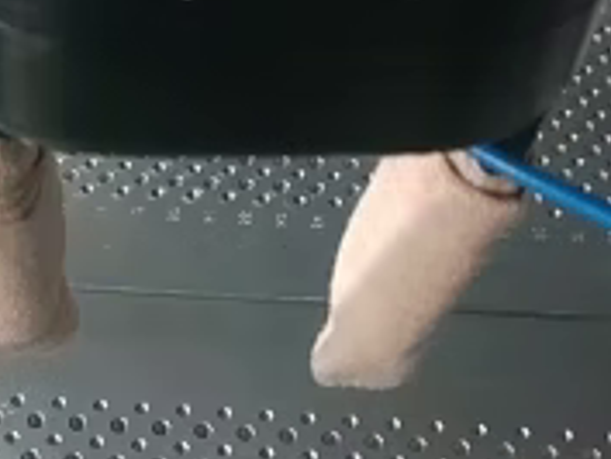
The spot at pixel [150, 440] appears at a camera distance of 48.4 cm.
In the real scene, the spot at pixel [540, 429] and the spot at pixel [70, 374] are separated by 22.5 cm, point to point.
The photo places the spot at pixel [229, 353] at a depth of 52.2 cm.
